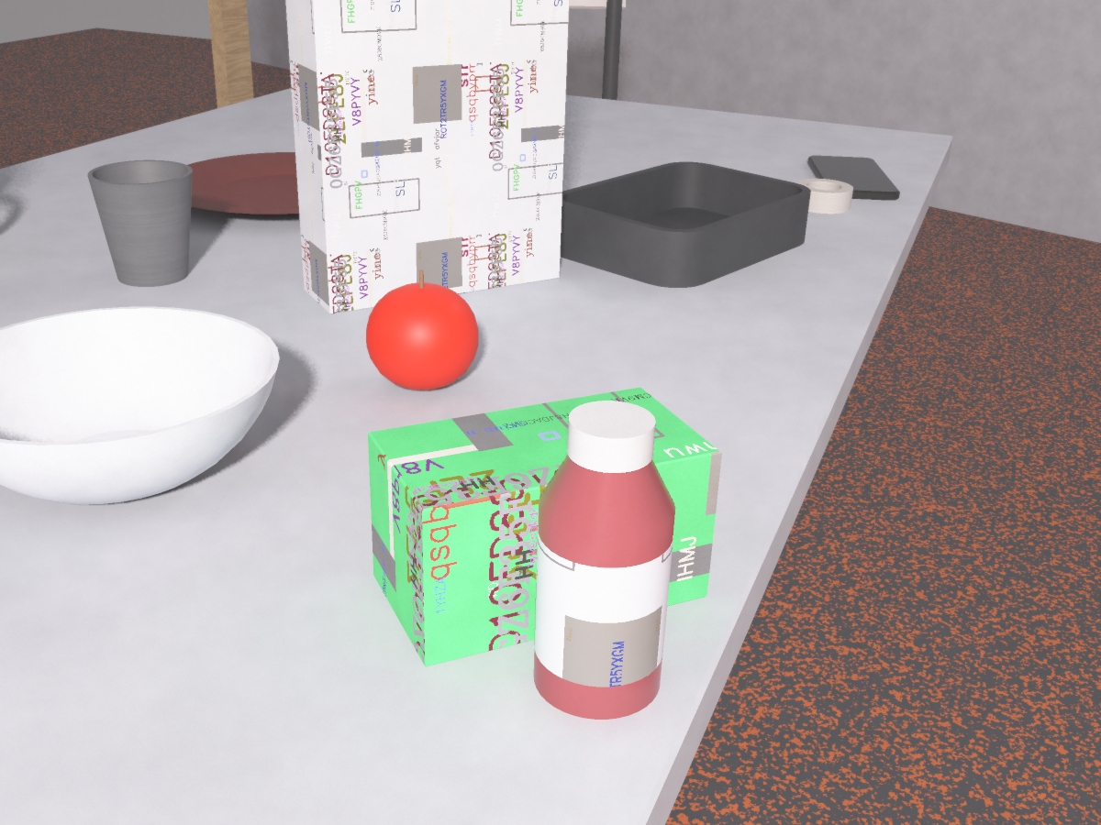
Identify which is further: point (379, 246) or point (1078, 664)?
point (1078, 664)

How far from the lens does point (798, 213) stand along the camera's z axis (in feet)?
3.101

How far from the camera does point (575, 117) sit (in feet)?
4.610

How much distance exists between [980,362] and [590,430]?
2.248 m

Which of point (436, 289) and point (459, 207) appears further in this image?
point (459, 207)

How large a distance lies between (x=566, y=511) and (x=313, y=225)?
1.469 ft

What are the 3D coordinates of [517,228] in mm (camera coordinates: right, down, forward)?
(-23, -132, 837)

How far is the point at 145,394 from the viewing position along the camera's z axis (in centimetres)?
63.4

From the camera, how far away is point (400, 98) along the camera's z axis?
75.4 centimetres

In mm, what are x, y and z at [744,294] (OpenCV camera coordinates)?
(141, -86, 852)

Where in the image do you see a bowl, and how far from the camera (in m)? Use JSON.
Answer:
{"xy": [126, 395], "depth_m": 0.632}

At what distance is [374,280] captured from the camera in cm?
79.6

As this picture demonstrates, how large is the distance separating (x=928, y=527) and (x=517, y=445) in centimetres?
150.5

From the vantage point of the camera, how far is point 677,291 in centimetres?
85.4

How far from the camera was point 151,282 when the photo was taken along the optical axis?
0.827m

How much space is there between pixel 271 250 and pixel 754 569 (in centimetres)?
53.4

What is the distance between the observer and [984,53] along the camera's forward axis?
10.903 feet

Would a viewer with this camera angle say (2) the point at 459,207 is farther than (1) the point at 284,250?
No
